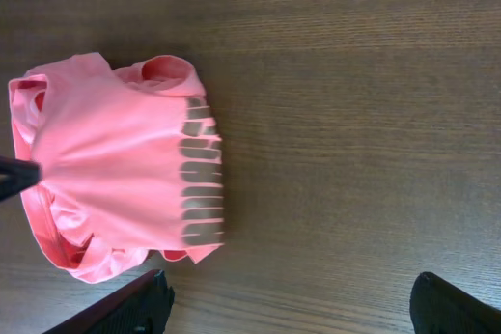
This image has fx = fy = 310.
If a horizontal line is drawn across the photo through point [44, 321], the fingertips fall above it.
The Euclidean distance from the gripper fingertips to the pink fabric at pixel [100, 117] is 22.7 centimetres.
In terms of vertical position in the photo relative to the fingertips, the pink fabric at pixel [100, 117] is further up.
